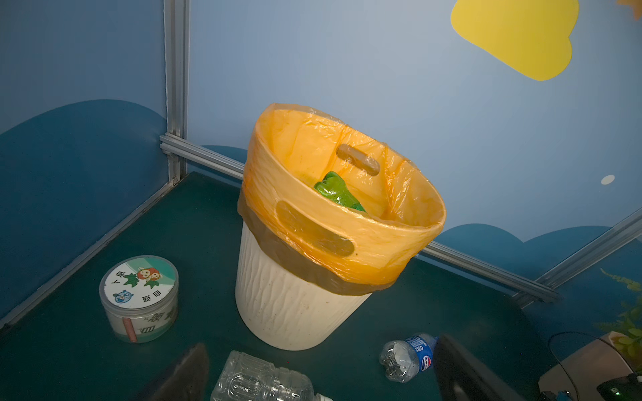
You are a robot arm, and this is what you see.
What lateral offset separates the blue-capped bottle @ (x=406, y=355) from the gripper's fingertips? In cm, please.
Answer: Roughly 15.8 cm right for the blue-capped bottle @ (x=406, y=355).
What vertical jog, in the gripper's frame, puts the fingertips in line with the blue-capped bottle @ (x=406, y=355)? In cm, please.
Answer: The up/down offset of the blue-capped bottle @ (x=406, y=355) from the tool axis, in the gripper's frame, is 29.4 cm down.
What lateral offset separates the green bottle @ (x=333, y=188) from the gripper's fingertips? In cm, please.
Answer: Roughly 2.6 cm right for the green bottle @ (x=333, y=188).
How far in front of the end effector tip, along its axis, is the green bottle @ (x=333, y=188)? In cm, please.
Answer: Around 27.3 cm to go.
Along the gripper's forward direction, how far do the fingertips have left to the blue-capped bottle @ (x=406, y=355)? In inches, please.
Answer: Something like 7.3 in.
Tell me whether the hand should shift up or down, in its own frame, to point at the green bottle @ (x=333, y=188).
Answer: In the gripper's own frame, the vertical direction toward the green bottle @ (x=333, y=188) is down.
